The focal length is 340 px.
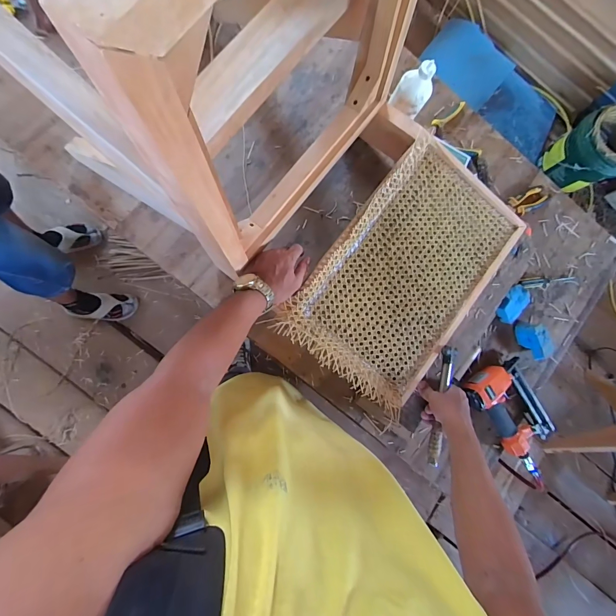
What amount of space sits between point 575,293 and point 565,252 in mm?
113

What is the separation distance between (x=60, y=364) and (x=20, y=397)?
0.17 meters

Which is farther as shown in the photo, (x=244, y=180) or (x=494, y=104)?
(x=494, y=104)

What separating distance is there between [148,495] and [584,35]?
218.3cm

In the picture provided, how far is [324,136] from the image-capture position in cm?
64.5

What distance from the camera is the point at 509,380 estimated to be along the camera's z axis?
0.80 m

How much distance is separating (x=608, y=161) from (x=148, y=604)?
1948mm

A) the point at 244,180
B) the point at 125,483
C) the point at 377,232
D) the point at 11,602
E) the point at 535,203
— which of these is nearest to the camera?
the point at 11,602

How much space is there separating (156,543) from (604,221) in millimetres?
2500

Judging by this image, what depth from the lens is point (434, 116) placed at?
850mm

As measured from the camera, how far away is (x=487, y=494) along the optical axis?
0.50 metres

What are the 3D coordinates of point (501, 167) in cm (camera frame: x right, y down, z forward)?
(49.3, -35.9, 86.6)

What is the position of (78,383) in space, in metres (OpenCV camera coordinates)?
(-0.886, 0.290, 1.314)

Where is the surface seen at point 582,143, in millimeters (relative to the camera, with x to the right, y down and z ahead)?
(1153, -693, 1430)

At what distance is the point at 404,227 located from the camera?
697 millimetres

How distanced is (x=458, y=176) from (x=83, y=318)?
1413mm

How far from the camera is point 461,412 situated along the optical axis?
620mm

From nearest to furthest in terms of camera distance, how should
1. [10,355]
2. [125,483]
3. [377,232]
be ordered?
[125,483] < [377,232] < [10,355]

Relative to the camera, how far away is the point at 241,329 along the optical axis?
1.520 feet

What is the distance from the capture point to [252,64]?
1.551 ft

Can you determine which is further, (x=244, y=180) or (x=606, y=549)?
(x=606, y=549)

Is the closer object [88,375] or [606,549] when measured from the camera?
[88,375]

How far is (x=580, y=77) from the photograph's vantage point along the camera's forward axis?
1.53 meters
